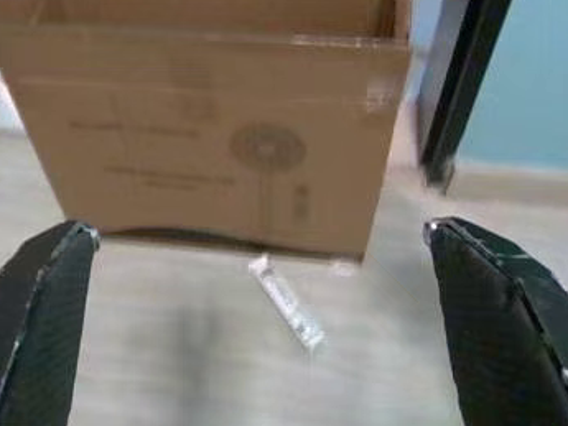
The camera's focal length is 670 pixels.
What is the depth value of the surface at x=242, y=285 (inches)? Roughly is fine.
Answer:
around 35in
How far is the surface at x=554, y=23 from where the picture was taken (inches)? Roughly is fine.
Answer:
around 29in
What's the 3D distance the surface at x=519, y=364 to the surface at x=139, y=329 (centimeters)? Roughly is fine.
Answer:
around 82cm
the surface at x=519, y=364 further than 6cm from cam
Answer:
yes
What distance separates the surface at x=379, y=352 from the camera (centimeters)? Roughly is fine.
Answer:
around 85cm
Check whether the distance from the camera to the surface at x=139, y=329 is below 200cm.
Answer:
yes
